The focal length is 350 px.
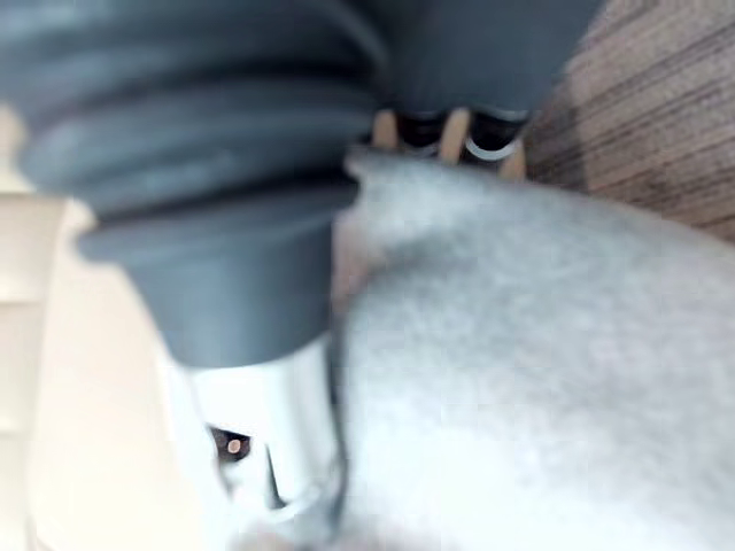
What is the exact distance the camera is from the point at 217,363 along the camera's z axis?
3.00 inches

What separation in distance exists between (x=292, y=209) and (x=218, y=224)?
1.2 centimetres

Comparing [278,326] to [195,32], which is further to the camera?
[278,326]

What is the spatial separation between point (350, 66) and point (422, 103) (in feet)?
0.194

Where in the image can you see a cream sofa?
(57, 346)

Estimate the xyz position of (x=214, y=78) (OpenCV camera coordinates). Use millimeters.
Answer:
(-21, -31, 51)

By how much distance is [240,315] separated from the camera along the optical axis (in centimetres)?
7.0

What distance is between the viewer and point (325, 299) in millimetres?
80

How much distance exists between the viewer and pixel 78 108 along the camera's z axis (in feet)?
0.168

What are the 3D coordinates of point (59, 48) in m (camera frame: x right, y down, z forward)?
(-0.042, -0.034, 0.048)

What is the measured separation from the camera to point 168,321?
0.071 metres

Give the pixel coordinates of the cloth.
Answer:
(541, 378)

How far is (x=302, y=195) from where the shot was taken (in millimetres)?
55

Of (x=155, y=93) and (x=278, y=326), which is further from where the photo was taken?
(x=278, y=326)

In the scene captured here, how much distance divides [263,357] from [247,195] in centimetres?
3.7

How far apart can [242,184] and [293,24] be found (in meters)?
0.024

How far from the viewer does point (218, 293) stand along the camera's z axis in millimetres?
66

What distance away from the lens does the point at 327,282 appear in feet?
0.254
